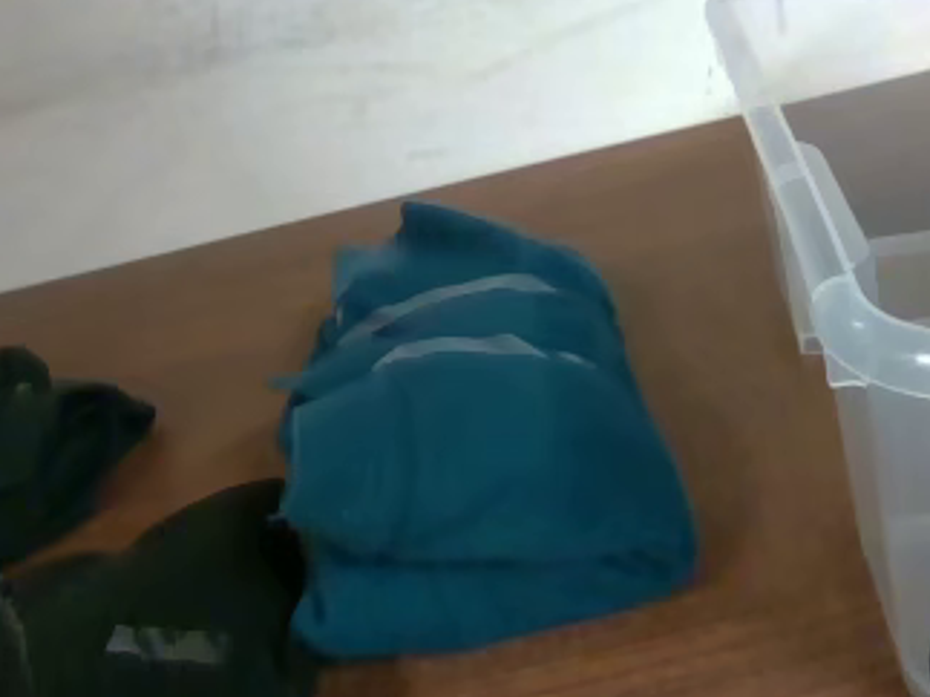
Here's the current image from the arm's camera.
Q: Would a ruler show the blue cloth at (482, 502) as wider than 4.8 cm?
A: Yep.
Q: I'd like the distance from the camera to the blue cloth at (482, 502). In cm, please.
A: Looks like 27.6 cm.
